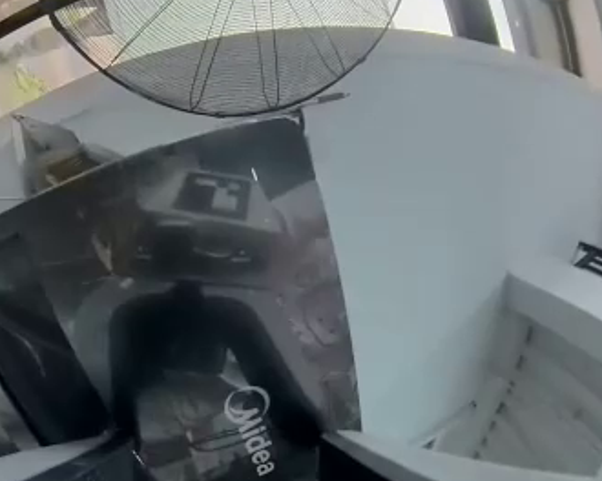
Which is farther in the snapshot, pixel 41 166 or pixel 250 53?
pixel 250 53

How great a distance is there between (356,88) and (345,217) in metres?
0.44

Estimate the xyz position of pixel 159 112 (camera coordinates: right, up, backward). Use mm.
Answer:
(-368, 372, -685)

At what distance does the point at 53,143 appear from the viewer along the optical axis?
1.664ft

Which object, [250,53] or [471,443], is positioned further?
[471,443]

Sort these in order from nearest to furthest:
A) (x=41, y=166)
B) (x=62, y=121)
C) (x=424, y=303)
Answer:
(x=41, y=166), (x=62, y=121), (x=424, y=303)

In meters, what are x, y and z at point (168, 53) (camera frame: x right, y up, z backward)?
(-0.326, 0.529, -0.652)

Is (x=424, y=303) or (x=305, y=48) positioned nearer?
(x=305, y=48)

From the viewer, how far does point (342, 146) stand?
3.064ft

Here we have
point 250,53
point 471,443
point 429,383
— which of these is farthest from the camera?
point 471,443

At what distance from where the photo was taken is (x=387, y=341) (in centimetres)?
123.4

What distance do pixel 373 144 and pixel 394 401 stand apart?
4.370 feet

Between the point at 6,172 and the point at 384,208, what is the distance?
114.0 centimetres

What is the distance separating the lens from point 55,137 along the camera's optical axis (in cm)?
51.4

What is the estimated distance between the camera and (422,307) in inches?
49.98

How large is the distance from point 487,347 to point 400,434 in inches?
32.72

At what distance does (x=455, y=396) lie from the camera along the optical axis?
5.553 feet

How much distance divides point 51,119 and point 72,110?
64 mm

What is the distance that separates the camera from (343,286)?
3.463ft

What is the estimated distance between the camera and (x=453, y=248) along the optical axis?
126.2cm

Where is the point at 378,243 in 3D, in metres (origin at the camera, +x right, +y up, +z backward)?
(0.296, -0.006, -1.076)

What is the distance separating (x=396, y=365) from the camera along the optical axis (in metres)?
1.31

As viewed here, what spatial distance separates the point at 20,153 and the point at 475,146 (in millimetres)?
1586
